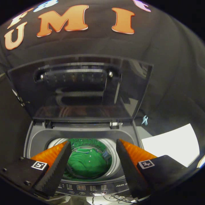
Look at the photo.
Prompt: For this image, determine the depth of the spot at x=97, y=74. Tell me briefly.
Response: Roughly 21.3 cm.

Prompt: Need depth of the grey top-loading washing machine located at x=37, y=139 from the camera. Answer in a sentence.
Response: It's 24.0 cm away.

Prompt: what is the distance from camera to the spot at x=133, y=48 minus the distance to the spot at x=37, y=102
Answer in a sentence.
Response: I'd say 33.5 cm.

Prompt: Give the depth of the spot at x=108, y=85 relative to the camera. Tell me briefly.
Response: 23.7 cm.

